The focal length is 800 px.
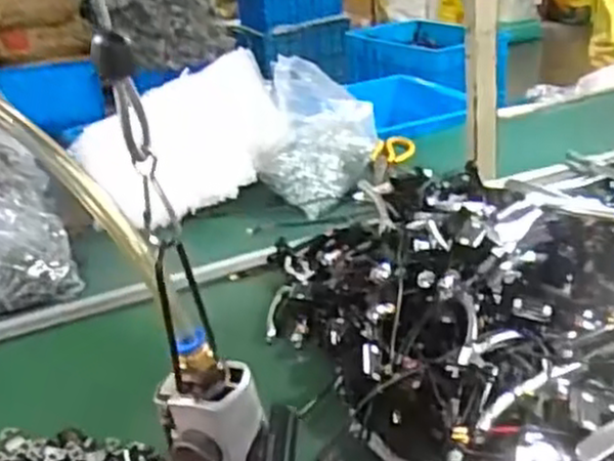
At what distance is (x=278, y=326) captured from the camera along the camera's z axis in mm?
910

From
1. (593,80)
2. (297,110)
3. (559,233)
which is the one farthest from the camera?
(593,80)

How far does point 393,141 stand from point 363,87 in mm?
554

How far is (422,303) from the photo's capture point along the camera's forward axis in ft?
2.667

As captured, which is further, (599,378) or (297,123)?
(297,123)

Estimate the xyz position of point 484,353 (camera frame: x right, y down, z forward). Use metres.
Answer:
(0.162, 0.113, 0.721)

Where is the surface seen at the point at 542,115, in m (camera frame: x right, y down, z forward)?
(0.477, -0.233, 1.586)

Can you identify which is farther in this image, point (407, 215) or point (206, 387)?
point (407, 215)

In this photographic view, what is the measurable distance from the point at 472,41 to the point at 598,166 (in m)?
0.295

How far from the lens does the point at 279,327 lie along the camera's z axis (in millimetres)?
908

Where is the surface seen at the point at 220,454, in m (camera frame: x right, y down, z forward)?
(-0.034, 0.089, 0.319)

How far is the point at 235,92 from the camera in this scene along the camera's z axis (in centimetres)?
132.7

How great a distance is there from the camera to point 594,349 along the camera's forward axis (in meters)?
0.700

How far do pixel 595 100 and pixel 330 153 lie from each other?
67.3 cm

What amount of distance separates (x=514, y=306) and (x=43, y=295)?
604 millimetres

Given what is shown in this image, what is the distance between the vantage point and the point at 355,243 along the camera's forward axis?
1.059 meters

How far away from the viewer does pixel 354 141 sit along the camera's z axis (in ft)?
4.203

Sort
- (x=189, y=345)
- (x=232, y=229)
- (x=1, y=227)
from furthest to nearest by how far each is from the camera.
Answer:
(x=232, y=229) → (x=1, y=227) → (x=189, y=345)

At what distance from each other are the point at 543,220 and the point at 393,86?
111.7cm

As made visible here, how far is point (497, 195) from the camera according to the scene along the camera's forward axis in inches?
40.96

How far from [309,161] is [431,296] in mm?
484

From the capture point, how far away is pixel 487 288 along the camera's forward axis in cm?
81.0

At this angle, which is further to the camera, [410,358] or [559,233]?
[559,233]
